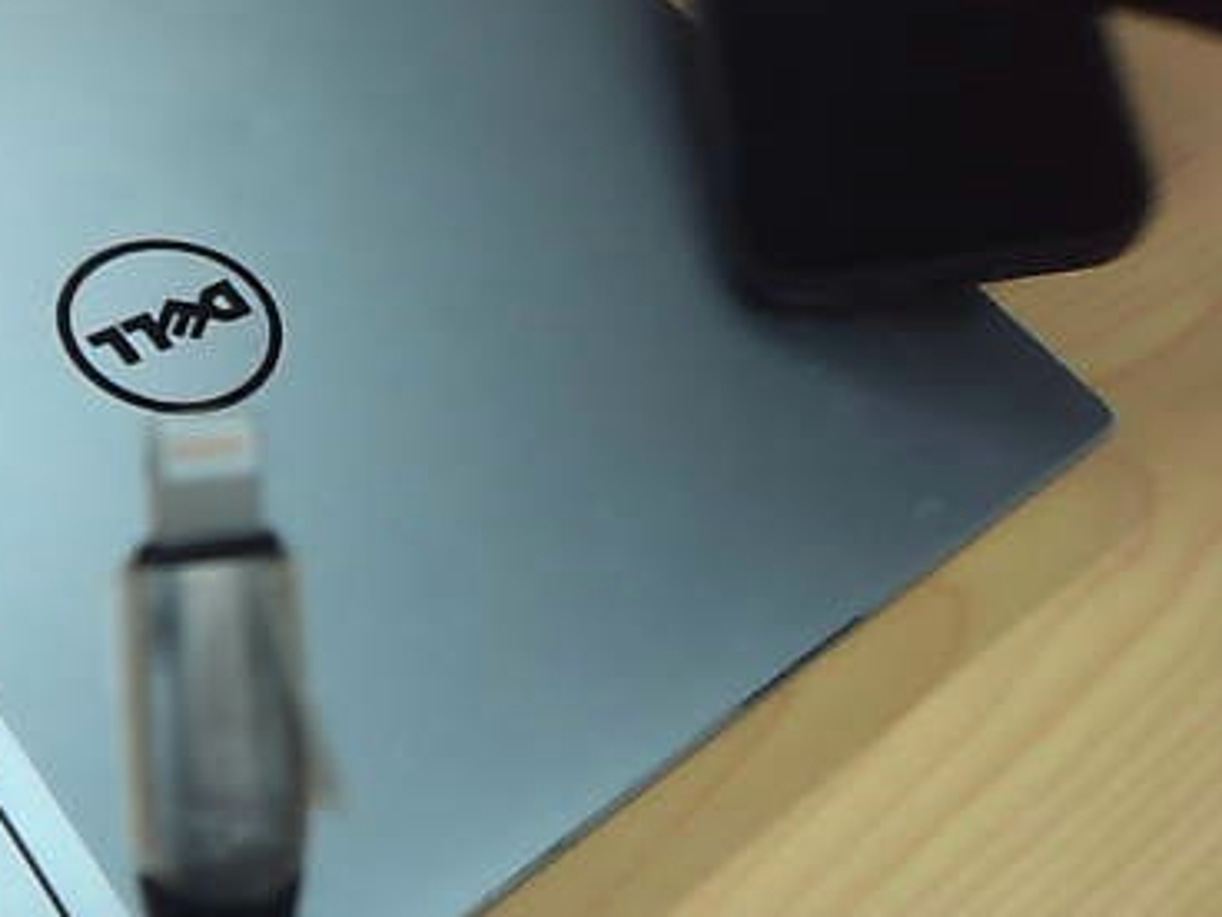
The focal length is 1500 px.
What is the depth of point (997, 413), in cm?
30.8
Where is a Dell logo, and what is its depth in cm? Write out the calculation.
Position in the image: (164, 323)
Endpoints: (58, 325), (280, 325)
Size in the image = 280 − 58 = 222 px
True size ≈ 4.0 cm
Distance = focal length × true size ÷ size in the image = 1500 × 4.0 ÷ 222 = 27.0 cm
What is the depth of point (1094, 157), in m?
0.294
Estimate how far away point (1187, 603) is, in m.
0.314
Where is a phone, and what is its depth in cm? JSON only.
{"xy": [918, 107], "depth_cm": 30.2}
